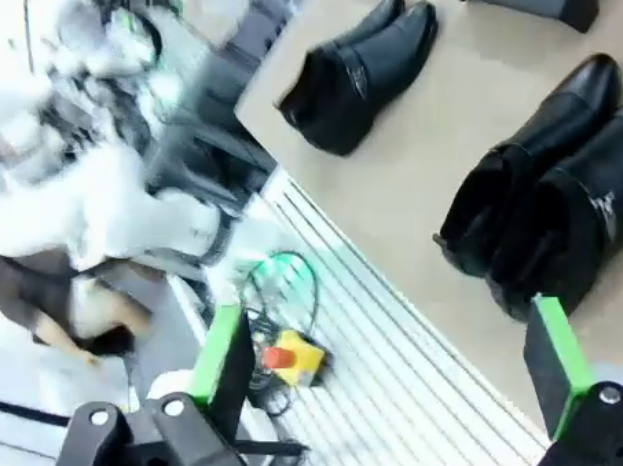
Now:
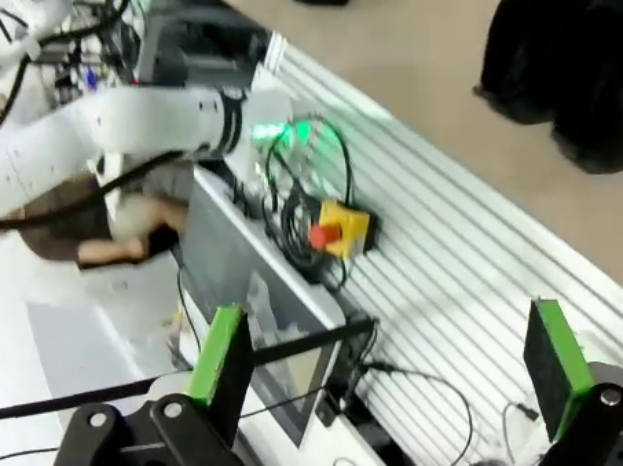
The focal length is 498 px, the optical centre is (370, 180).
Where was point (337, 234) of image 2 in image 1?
[290, 360]
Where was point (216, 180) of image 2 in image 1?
[189, 291]
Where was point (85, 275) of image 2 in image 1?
[37, 347]
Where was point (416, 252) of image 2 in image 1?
[358, 394]
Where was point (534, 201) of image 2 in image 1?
[470, 349]
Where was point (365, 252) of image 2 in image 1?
[311, 387]
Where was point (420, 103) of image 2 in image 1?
[390, 252]
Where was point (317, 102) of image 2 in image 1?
[301, 240]
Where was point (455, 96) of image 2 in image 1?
[422, 251]
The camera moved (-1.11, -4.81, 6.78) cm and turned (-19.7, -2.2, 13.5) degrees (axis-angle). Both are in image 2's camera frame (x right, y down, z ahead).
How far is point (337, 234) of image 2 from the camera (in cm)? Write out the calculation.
Match in image 1: (290, 360)
Lens distortion: too large to triangulate
Depth by eye ≈ 76.8 cm
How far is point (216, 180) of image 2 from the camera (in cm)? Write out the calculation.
Match in image 1: (189, 291)
Lens distortion: too large to triangulate
Depth by eye ≈ 114.2 cm
